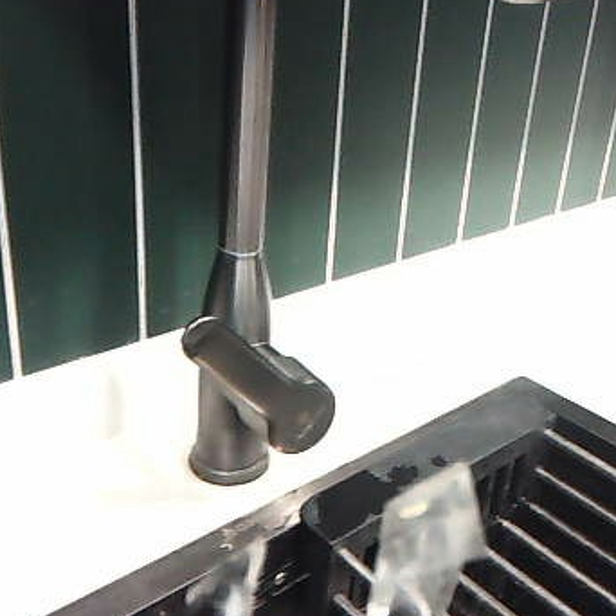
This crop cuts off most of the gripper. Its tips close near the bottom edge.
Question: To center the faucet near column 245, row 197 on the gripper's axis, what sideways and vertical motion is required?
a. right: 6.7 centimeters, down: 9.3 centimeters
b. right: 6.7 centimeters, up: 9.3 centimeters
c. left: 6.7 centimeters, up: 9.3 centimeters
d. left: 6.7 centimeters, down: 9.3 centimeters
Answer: d

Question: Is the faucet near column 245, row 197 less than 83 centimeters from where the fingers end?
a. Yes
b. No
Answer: a

